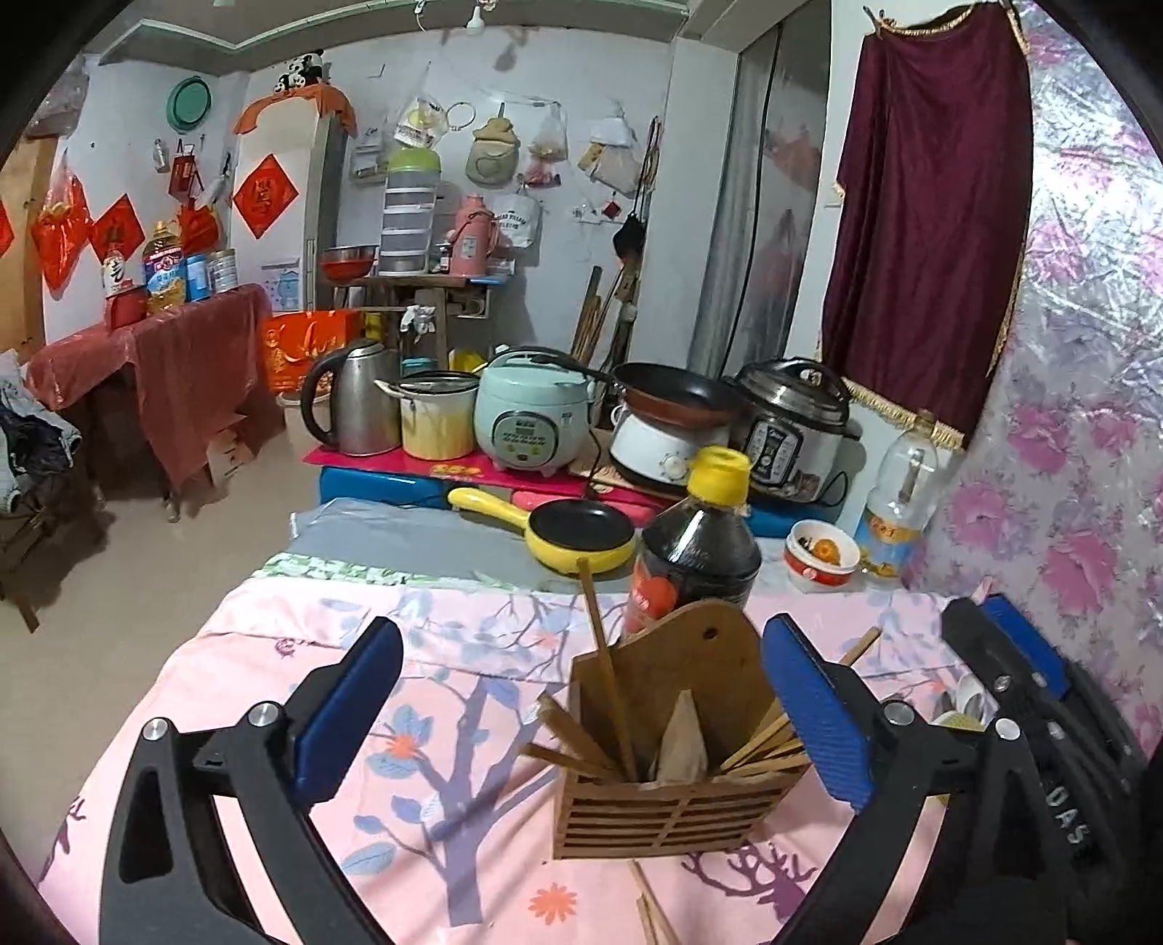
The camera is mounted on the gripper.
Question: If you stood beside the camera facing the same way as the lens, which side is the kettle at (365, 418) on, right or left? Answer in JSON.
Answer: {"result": "left"}

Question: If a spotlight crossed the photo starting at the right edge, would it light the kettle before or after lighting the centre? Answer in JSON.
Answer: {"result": "after"}

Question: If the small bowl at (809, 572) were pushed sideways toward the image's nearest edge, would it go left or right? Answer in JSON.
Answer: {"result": "right"}

